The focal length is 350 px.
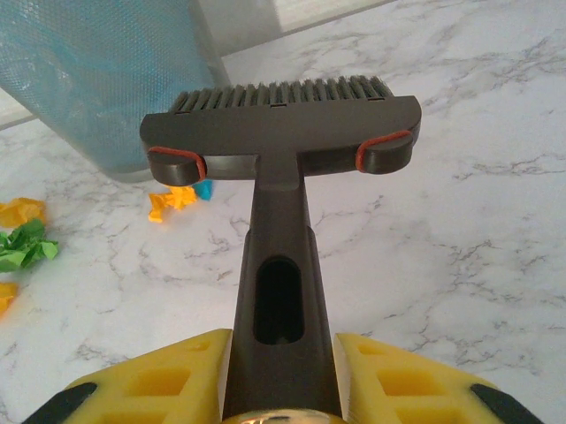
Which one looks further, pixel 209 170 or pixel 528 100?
pixel 528 100

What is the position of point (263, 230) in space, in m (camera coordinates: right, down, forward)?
(-0.006, 0.005, 0.108)

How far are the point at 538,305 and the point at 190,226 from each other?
299 mm

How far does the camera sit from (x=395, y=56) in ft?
1.395

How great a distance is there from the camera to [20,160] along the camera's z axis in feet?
1.805

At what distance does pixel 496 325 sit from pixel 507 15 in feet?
1.249

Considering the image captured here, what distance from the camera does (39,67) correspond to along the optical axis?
293 millimetres

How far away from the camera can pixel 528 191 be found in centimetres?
27.6

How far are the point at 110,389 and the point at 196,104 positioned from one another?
165mm

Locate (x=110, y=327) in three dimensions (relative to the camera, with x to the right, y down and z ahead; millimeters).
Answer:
(-157, 103, 316)

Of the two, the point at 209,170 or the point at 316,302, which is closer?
the point at 316,302

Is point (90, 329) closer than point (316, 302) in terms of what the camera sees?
No

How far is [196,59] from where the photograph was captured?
370 mm

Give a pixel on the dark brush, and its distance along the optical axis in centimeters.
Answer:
[279, 132], 16.1 centimeters

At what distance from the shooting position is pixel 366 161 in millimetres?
152

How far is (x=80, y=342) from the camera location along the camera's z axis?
0.316 meters

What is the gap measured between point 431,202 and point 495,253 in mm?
64

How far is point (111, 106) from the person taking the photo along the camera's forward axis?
33.7cm
